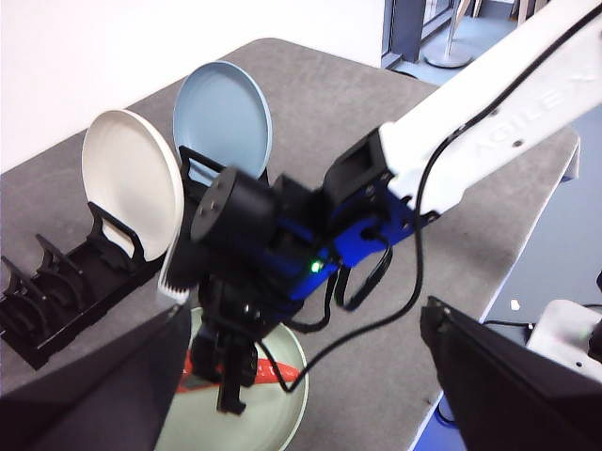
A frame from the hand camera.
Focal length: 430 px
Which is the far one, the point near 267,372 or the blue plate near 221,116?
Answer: The blue plate
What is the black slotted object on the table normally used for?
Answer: Holding dishes upright
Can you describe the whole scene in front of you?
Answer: A white and black robot arm reaches over a grey table toward a red-orange item on a pale green plate. Beside it, a cream plate and a blue plate stand upright in a black rack. Part of another white machine and a blue-grey floor are visible on the right.
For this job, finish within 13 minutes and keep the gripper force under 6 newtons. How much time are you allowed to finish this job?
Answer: I have 13 minutes to finish this job.
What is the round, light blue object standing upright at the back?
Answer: A plate
